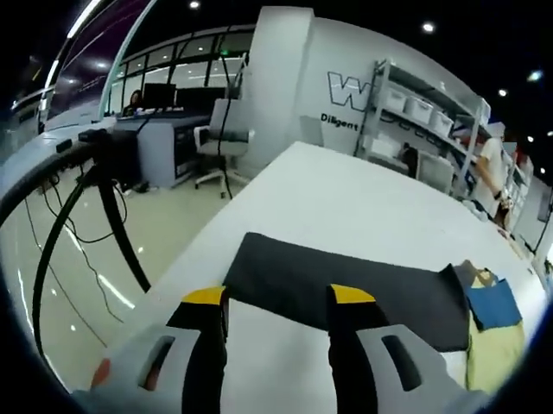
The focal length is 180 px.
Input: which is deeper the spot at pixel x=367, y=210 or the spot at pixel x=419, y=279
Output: the spot at pixel x=367, y=210
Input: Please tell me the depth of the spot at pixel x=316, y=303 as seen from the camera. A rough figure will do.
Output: 18cm
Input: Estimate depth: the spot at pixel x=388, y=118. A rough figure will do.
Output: 148cm
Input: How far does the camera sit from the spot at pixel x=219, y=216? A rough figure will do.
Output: 31cm
